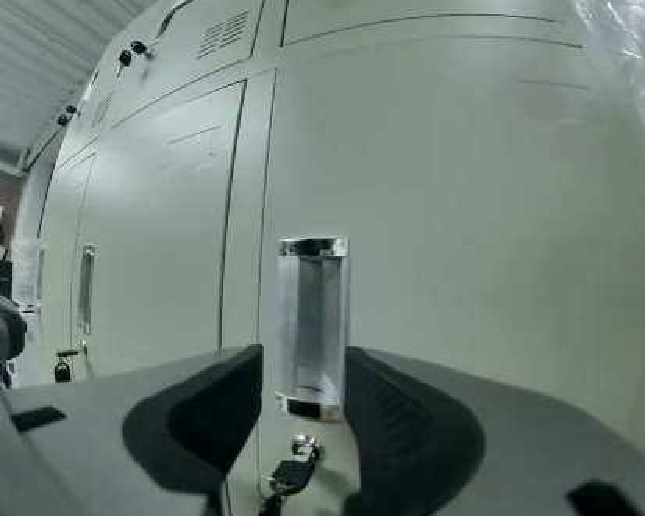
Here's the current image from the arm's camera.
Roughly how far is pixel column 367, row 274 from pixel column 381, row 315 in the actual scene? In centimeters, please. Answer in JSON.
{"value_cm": 2.2}
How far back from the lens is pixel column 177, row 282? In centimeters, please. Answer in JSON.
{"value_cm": 16.6}
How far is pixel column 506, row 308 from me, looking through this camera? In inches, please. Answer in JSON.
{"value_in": 4.0}
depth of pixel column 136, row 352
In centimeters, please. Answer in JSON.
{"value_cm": 17.5}
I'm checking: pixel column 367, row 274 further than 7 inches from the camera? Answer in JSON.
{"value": false}
